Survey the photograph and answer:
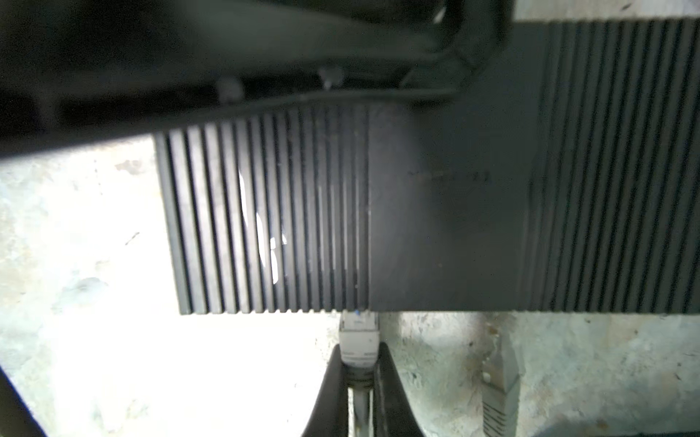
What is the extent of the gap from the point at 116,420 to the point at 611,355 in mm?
204

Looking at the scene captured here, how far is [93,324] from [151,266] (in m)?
0.035

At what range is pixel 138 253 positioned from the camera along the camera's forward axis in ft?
0.299

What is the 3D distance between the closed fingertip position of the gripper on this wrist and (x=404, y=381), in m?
0.023

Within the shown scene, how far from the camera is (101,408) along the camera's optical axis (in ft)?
0.340

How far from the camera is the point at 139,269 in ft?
0.303

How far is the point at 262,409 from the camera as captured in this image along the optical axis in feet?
0.336

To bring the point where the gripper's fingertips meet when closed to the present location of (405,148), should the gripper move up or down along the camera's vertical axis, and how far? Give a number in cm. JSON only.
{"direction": "up", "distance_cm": 6.6}

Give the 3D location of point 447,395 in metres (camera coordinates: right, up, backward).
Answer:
(0.035, -0.069, -0.100)

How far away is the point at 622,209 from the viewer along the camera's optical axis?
2.58 inches

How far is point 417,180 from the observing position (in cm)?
6.5

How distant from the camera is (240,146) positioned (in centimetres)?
6.2

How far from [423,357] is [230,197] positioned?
88 mm

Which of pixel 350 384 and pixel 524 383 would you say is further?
pixel 524 383

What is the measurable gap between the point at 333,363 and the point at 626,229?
9.2 centimetres

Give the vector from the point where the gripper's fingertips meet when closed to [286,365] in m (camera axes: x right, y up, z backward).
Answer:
(-0.029, -0.006, -0.004)

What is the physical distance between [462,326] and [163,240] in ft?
0.379

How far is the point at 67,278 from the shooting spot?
0.093 m

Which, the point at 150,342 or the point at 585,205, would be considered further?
the point at 150,342

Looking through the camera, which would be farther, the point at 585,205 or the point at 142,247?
the point at 142,247

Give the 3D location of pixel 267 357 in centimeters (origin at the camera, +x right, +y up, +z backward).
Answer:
(-3.7, -5.3, -9.8)

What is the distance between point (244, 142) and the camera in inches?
2.43

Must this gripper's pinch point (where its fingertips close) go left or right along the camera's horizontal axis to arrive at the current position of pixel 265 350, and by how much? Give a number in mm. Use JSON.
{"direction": "left", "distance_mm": 36}

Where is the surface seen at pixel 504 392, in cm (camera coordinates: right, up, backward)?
(4.9, -5.7, -8.4)

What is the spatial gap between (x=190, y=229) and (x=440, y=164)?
0.068 metres
